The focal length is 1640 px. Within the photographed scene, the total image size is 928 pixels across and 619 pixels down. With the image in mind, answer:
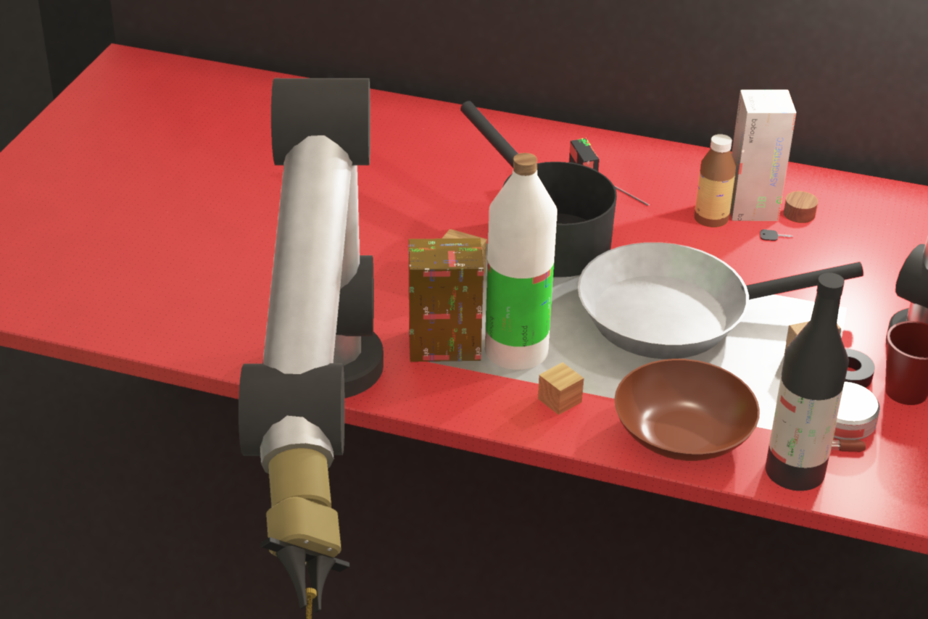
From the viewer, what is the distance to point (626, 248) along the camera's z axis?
2.389 metres

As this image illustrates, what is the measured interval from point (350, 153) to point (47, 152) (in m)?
0.876

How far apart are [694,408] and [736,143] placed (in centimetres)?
51.2

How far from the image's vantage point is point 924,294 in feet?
7.194

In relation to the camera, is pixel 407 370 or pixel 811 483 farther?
pixel 407 370

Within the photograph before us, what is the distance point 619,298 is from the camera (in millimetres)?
2357

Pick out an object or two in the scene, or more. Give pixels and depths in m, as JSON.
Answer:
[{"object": "bolt", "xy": [309, 596], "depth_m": 1.762}, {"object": "key", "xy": [771, 235], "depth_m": 2.492}]

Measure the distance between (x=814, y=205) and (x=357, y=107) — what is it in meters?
0.882

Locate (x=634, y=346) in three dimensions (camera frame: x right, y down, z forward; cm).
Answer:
(23.4, 5.0, 223.8)

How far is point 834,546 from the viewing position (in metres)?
3.087

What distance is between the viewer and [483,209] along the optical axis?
2.539m

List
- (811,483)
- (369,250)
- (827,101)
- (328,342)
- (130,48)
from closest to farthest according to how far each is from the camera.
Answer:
1. (328,342)
2. (811,483)
3. (369,250)
4. (827,101)
5. (130,48)

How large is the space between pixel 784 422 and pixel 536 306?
1.210ft

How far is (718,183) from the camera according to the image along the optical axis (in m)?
2.461

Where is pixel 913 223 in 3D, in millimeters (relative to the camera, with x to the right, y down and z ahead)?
(694, -133, 2529)

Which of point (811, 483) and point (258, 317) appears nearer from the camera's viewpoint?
point (811, 483)

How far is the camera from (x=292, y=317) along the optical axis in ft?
6.192

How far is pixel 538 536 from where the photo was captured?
309.6 cm
